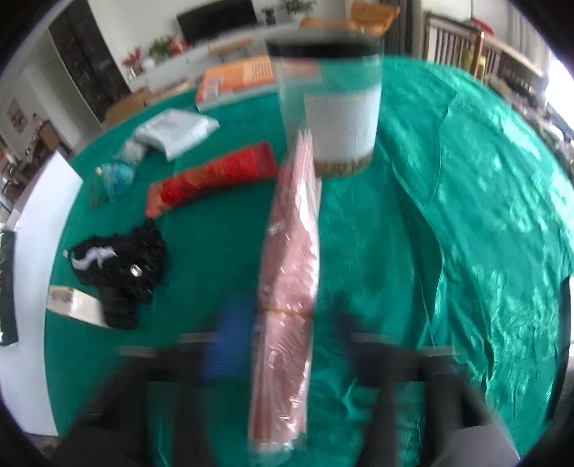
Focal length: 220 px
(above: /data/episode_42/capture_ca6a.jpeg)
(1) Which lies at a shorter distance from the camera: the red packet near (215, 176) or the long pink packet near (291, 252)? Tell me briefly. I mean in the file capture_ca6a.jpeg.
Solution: Should be the long pink packet.
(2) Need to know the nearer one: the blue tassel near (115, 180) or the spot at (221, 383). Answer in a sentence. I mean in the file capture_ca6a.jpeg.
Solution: The spot at (221, 383) is closest.
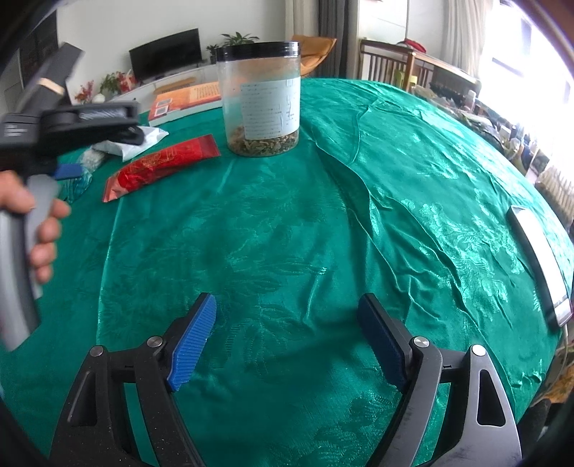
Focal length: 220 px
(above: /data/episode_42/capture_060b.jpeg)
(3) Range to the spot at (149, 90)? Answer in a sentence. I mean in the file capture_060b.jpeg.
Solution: It's roughly 1.795 metres from the lens.
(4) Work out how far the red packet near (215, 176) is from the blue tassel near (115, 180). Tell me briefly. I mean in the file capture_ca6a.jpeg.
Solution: approx 0.155 metres
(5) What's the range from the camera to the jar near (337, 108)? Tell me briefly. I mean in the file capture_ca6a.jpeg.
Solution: 0.114 metres or so.
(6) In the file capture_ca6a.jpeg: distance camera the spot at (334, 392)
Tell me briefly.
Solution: Looks like 0.104 metres.
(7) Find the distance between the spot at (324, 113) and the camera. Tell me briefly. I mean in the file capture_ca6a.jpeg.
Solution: Roughly 0.119 metres.
